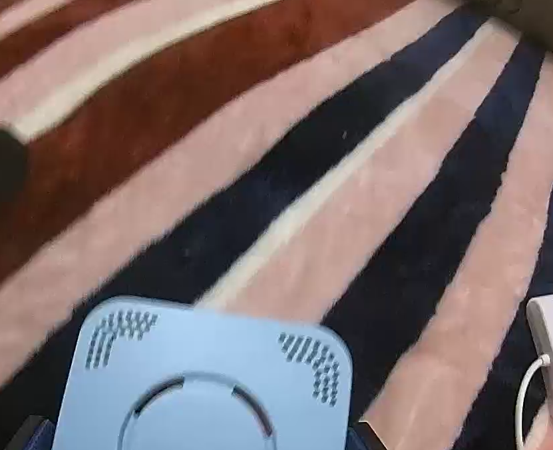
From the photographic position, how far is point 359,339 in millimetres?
140

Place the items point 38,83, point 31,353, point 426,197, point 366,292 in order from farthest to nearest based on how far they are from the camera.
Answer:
point 38,83, point 426,197, point 366,292, point 31,353

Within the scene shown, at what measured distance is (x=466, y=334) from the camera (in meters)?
0.146

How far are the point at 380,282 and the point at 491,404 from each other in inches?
2.56

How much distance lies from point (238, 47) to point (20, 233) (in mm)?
173

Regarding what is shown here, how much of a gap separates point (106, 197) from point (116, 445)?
0.358ft

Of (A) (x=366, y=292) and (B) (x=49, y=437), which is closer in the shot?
(B) (x=49, y=437)

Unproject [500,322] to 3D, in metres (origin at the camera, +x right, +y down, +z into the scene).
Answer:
(0.096, 0.034, 0.151)

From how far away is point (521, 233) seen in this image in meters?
0.182

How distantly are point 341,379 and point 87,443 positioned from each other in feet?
0.228

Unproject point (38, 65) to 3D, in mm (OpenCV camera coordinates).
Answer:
(-149, -116, 228)

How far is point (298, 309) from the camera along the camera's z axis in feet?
0.471

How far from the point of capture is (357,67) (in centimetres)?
24.8

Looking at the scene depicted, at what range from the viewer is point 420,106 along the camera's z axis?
0.760ft

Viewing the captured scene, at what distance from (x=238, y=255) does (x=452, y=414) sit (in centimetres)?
10.0

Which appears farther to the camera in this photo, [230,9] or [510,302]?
[230,9]

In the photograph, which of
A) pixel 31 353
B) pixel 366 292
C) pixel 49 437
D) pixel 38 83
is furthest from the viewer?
pixel 38 83

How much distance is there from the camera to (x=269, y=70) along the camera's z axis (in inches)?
9.12

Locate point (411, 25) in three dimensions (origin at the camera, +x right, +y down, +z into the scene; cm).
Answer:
(12.2, -17.5, 31.2)

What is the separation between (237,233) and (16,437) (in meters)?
0.108

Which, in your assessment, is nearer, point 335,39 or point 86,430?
point 86,430

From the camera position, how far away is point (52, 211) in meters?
0.158

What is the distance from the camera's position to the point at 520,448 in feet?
0.391
